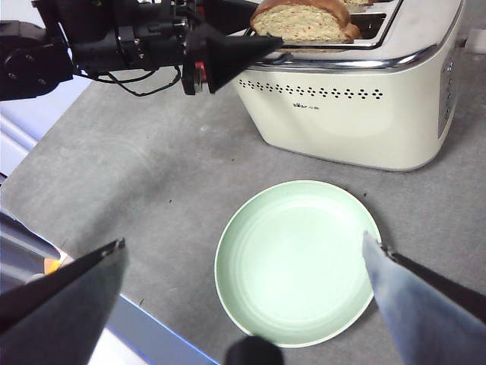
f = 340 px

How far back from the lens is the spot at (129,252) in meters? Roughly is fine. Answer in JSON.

{"answer_m": 0.53}

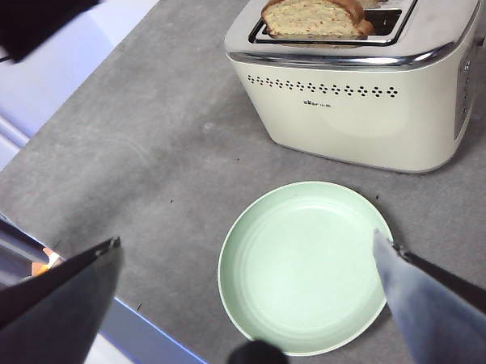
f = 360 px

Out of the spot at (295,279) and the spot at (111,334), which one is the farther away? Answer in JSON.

{"answer": "spot at (111,334)"}

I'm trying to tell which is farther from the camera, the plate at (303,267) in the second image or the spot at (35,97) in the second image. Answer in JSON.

{"answer": "spot at (35,97) in the second image"}

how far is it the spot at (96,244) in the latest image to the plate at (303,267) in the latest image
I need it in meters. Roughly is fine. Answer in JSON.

{"answer_m": 0.33}

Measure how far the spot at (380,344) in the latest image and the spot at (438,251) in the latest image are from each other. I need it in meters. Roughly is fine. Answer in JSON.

{"answer_m": 0.11}

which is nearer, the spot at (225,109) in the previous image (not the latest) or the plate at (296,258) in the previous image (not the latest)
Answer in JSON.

{"answer": "plate at (296,258) in the previous image (not the latest)"}

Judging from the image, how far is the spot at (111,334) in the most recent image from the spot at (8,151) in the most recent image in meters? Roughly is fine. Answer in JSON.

{"answer_m": 1.17}

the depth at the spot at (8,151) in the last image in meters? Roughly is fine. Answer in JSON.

{"answer_m": 1.38}

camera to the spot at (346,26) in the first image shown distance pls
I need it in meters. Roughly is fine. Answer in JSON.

{"answer_m": 0.33}

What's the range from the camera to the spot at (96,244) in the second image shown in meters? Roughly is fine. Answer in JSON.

{"answer_m": 0.57}

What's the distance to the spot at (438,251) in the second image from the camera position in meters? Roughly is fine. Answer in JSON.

{"answer_m": 0.38}

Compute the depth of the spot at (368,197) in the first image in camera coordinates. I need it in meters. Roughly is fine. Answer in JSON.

{"answer_m": 0.43}

